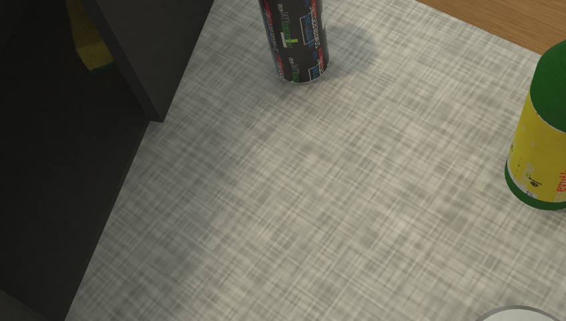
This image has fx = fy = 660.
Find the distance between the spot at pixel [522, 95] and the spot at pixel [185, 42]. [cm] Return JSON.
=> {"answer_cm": 31.4}
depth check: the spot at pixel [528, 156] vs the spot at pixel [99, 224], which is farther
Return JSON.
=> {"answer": "spot at pixel [99, 224]"}
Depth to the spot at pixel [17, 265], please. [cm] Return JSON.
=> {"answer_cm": 55.7}
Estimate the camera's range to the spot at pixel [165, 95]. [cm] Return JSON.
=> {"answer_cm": 60.9}
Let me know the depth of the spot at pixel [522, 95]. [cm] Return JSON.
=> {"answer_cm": 57.9}
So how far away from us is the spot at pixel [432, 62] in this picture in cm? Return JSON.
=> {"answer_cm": 60.9}
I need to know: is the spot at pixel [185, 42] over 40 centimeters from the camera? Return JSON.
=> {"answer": true}
